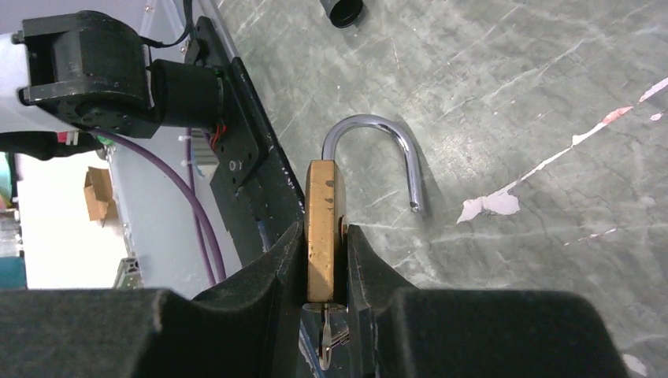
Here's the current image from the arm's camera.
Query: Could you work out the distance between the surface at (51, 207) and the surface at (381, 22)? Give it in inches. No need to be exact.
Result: My estimate is 114 inches.
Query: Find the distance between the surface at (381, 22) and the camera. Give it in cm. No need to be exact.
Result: Maybe 21 centimeters.
